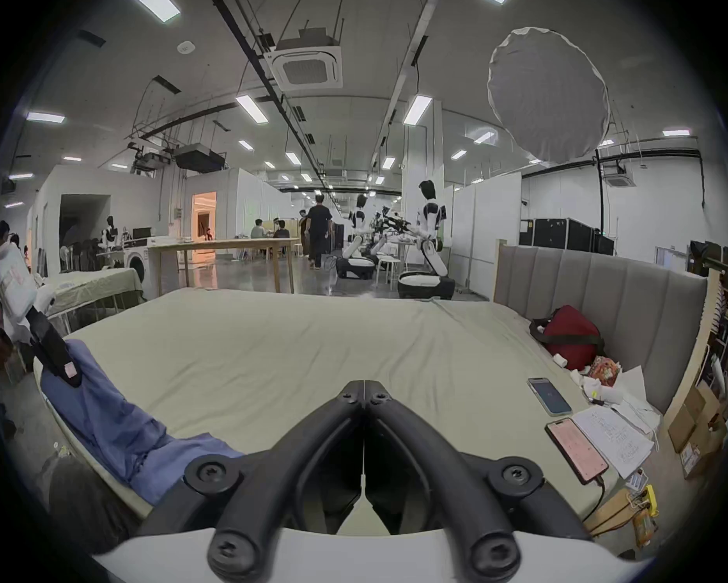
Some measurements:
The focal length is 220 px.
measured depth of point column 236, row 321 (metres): 0.7
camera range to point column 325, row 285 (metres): 3.5
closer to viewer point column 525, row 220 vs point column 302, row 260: point column 525, row 220
